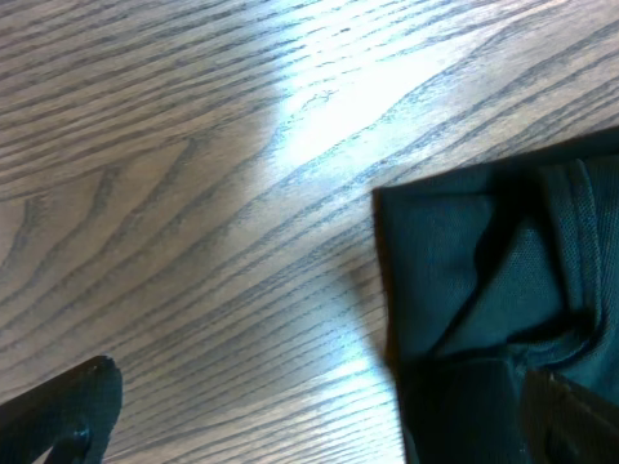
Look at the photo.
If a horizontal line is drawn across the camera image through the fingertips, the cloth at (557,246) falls above it.
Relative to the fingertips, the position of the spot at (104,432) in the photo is lower.
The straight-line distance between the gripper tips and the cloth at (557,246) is 9.5 centimetres.
